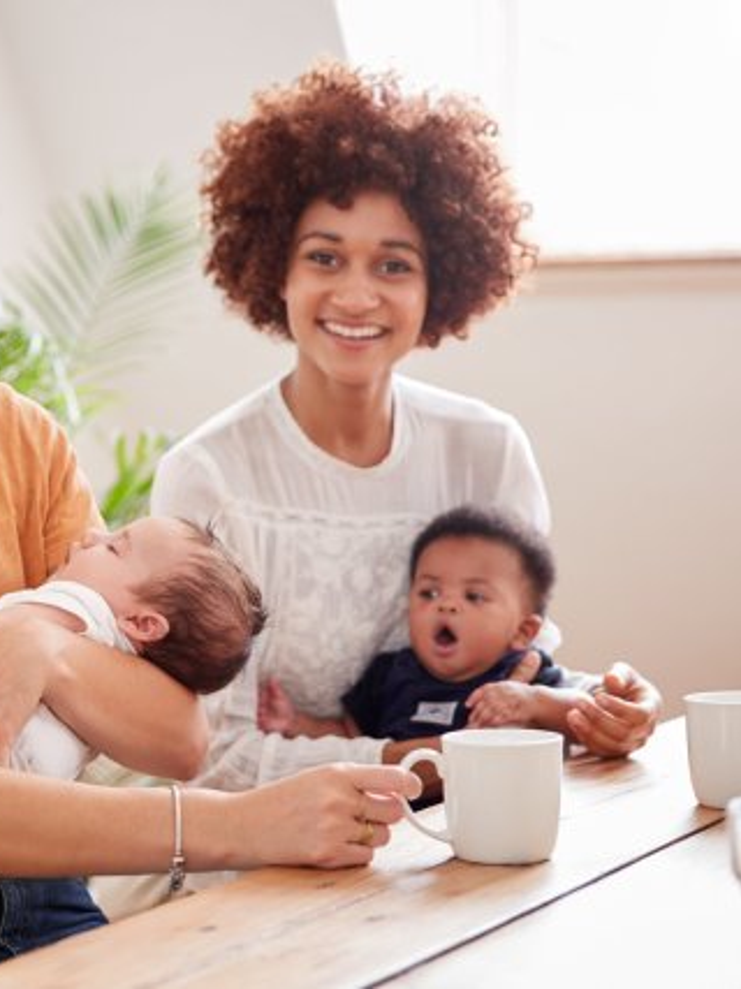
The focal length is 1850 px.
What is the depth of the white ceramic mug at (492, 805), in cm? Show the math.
Endpoints: (402, 805), (561, 804)
Physical size ≈ 13.4 cm
Size in pixels = √((561 - 402)² + (805 - 804)²) = 159 px
Distance = focal length · physical size / size in pixels = 1850 · 13.4 / 159 = 155.9 cm
